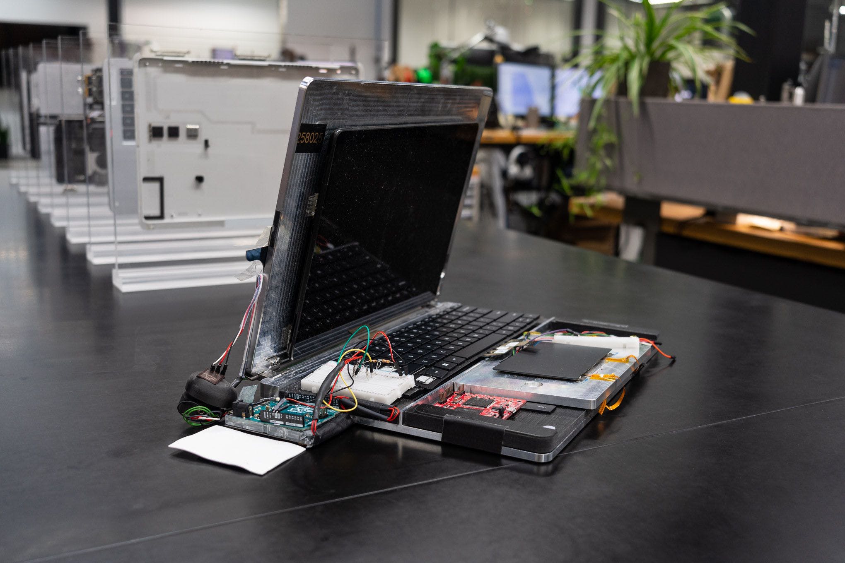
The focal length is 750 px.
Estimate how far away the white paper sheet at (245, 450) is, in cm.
63.2
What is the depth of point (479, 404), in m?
0.710
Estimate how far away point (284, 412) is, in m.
0.669
